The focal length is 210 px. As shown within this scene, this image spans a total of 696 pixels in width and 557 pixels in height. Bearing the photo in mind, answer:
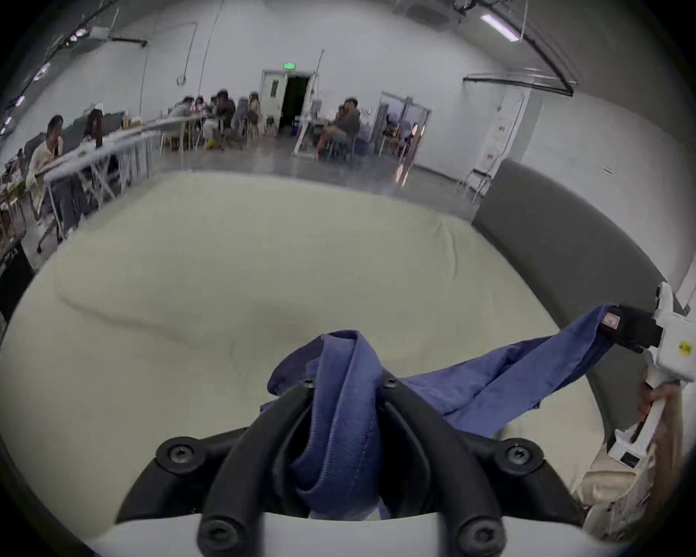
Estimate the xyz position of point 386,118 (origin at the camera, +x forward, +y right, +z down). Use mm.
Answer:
(5375, 1202, -4918)

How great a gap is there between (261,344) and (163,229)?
505 millimetres

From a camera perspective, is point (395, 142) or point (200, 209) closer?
point (200, 209)

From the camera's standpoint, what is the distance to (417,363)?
0.381 m

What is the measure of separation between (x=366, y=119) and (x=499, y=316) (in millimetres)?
6755

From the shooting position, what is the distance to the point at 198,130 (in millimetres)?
2980

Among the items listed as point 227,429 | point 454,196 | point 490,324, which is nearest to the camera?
point 227,429

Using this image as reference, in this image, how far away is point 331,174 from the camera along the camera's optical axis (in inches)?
120.95

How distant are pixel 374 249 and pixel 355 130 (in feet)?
12.069

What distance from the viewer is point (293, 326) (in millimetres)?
381

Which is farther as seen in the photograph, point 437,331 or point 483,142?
point 483,142

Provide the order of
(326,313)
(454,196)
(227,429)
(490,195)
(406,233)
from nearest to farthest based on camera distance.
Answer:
(227,429), (326,313), (406,233), (490,195), (454,196)

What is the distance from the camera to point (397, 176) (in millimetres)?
4341

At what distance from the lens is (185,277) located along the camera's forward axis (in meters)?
0.387

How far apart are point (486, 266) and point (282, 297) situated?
2.714 ft

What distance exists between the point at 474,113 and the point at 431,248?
801.3 cm

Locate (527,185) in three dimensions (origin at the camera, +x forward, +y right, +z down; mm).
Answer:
(801, 943, -485)

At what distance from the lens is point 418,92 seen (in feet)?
15.385

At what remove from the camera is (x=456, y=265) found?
72.5 cm

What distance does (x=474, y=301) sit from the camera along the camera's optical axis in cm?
58.5

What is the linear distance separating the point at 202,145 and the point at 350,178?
3191mm

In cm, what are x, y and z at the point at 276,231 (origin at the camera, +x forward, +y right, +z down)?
(60.0, -21.1, -13.7)

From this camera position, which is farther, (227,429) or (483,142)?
(483,142)
